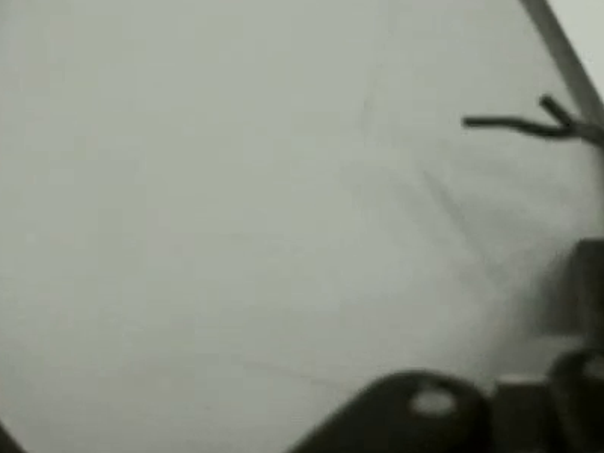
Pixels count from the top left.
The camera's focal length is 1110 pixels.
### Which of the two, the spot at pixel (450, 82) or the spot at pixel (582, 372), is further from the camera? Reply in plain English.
The spot at pixel (450, 82) sits farther back.

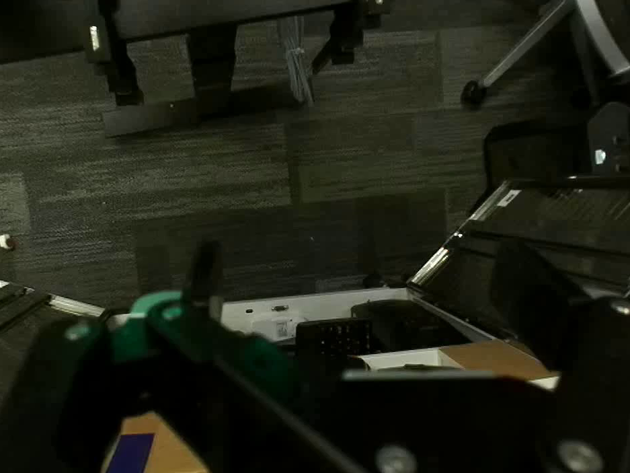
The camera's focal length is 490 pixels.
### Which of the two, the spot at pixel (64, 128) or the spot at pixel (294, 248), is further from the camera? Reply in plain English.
The spot at pixel (294, 248) sits farther back.

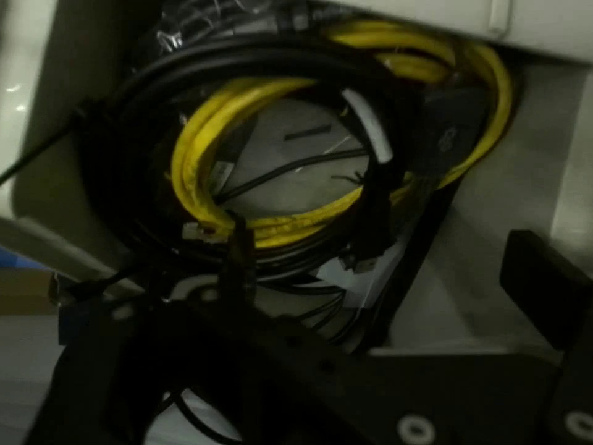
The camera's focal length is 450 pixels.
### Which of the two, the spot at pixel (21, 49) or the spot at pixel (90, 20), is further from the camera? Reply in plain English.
The spot at pixel (90, 20) sits farther back.

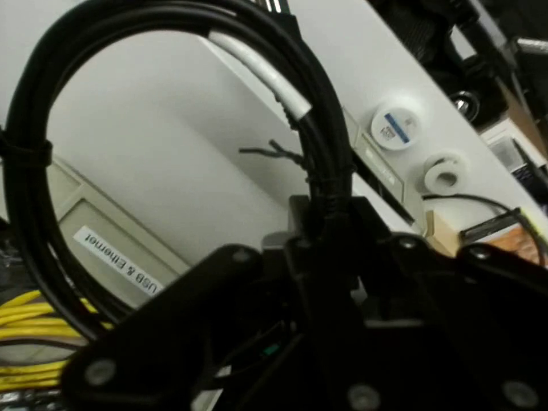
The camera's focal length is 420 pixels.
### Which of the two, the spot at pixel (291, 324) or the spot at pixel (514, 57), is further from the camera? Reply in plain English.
The spot at pixel (514, 57) sits farther back.

